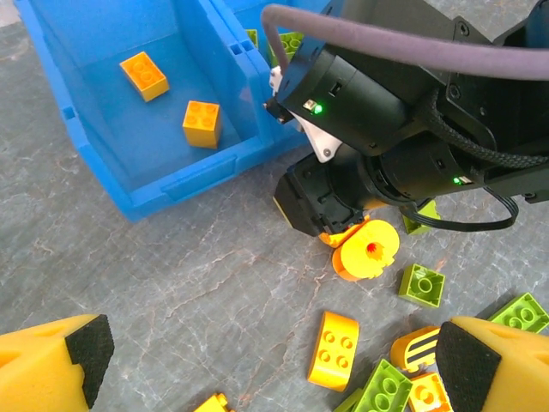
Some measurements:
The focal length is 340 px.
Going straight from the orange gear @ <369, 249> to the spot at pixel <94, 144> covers 25.4 cm.
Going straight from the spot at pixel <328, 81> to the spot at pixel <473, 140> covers 6.9 cm.
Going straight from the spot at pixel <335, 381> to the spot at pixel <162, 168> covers 26.7 cm.
